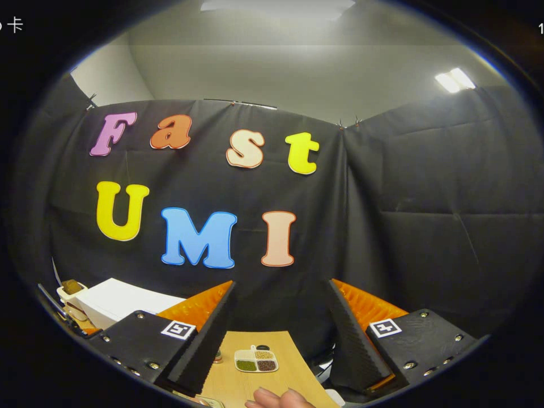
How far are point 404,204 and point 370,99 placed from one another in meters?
2.192

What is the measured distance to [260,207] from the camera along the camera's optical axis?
80.2cm

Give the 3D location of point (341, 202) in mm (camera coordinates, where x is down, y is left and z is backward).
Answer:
(-9, -356, -881)

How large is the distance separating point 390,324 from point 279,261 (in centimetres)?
75.2

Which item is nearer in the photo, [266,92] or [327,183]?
[327,183]

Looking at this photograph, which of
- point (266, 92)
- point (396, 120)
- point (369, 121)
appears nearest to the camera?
point (396, 120)

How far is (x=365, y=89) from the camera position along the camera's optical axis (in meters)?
1.634

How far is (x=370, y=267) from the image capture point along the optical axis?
2.071 ft

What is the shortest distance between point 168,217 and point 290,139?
74.9 cm

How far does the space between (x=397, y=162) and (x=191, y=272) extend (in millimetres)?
1033

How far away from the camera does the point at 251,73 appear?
1.650 meters

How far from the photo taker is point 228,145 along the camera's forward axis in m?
0.807

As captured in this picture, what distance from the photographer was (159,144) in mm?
704

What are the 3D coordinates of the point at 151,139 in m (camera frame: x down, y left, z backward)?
(-0.366, 0.603, -0.695)

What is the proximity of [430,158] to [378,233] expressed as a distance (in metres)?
0.418

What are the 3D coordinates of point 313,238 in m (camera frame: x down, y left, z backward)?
(0.187, -0.197, -0.841)

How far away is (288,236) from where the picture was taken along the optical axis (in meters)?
0.813

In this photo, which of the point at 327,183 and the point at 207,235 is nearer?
the point at 207,235

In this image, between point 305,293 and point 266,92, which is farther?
point 266,92

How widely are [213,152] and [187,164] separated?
0.446 ft

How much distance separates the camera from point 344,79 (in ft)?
5.084

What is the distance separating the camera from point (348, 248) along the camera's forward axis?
75.0cm

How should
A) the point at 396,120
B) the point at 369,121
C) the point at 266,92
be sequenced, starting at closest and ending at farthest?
the point at 396,120 → the point at 369,121 → the point at 266,92
